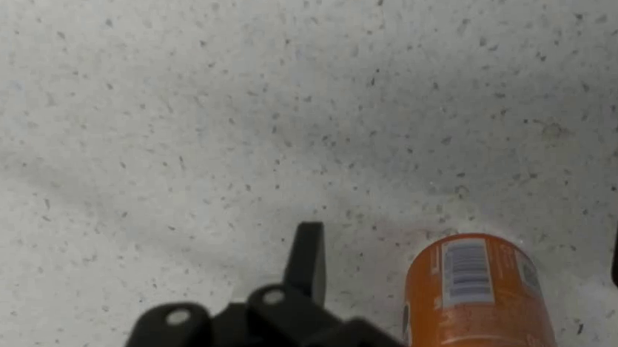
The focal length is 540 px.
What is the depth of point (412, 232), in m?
0.232
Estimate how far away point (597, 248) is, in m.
0.226
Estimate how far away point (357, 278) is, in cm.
24.7
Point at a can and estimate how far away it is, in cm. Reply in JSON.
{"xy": [476, 319], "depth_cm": 18.1}
